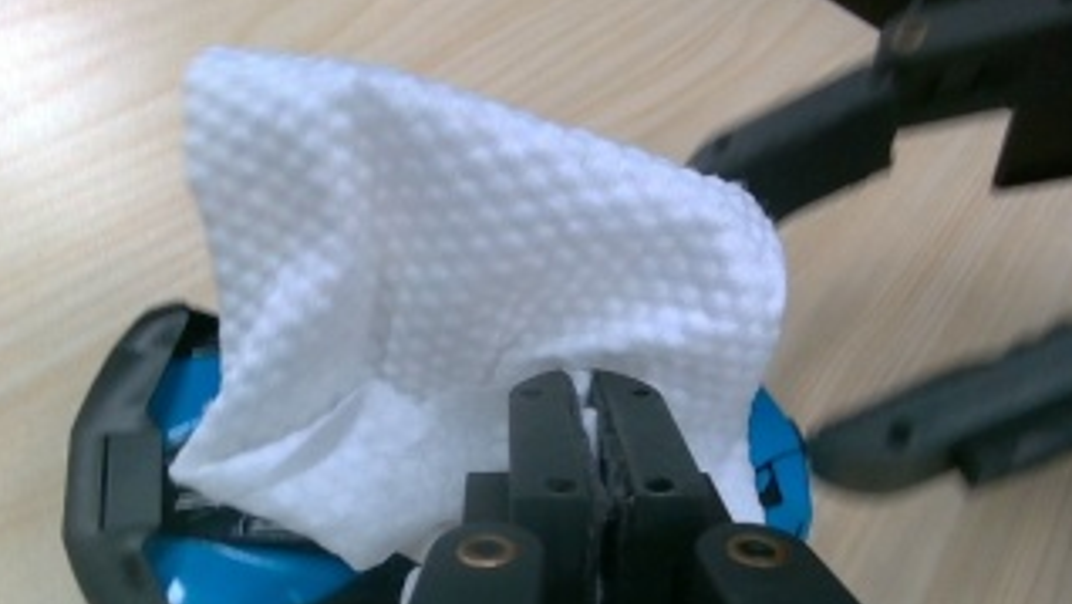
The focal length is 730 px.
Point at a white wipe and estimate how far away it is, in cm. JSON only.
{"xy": [470, 305], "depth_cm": 9.0}
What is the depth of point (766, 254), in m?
0.092
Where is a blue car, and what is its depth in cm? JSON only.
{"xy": [200, 558], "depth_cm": 12.0}
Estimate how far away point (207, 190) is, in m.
0.088
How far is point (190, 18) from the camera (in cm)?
23.2
